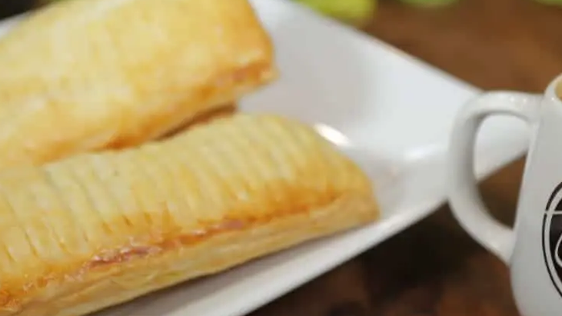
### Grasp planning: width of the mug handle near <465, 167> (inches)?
Looks like 1.1 in.

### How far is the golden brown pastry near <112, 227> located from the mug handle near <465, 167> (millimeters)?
Around 110 mm, point to point.

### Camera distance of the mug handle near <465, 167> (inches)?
Approximately 18.4 in.

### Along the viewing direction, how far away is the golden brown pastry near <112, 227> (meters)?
0.447 m.

